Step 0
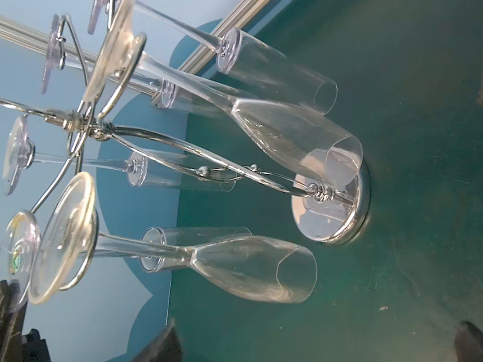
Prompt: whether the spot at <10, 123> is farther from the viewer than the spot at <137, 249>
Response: Yes

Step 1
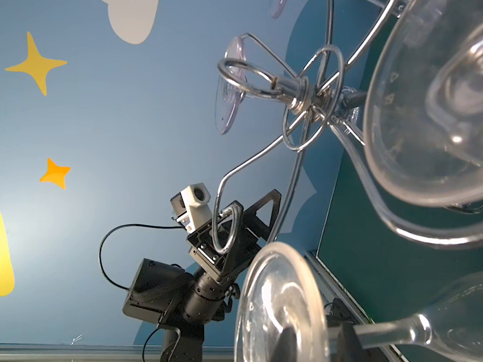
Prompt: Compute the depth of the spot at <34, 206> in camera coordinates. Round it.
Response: Approximately 77 cm

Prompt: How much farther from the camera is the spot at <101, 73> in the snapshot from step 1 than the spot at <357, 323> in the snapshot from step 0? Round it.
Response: 36 cm

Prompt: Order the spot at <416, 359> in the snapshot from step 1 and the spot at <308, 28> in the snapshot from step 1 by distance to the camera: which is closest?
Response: The spot at <416, 359> in the snapshot from step 1

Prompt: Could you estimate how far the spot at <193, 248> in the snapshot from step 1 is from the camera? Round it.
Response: Approximately 43 cm

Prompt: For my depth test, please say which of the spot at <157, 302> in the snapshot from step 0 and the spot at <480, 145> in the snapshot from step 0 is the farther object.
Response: The spot at <157, 302> in the snapshot from step 0

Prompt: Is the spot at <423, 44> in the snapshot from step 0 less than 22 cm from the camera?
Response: No

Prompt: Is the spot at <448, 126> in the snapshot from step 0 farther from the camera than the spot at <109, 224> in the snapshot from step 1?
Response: No

